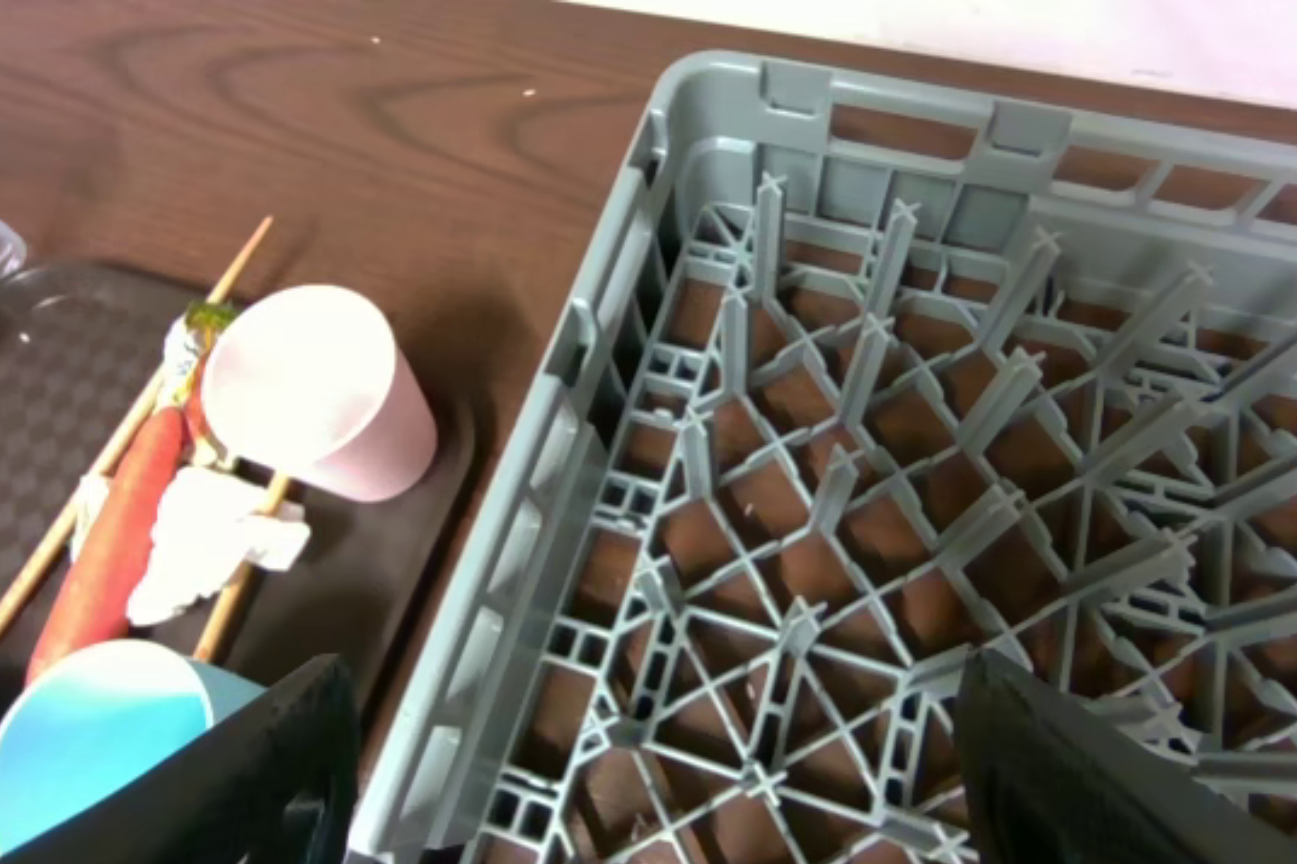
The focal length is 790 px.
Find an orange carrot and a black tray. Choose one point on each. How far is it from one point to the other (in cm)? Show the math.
Orange carrot: at (85, 618), depth ≈ 33.1 cm
Black tray: at (10, 407), depth ≈ 40.3 cm
Gap in the image plane ≈ 13.0 cm
Depth gap = 40.3 - 33.1 = 7.2 cm
Total distance = sqrt(gap in the image plane^2 + depth gap^2) = sqrt(13.0^2 + 7.2^2) = 14.9 cm
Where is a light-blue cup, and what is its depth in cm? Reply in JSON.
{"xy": [124, 700], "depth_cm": 28.2}
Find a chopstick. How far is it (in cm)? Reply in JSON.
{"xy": [32, 572], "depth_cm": 35.8}
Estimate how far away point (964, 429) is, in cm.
33.7
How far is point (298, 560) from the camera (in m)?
0.360
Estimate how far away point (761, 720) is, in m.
0.304
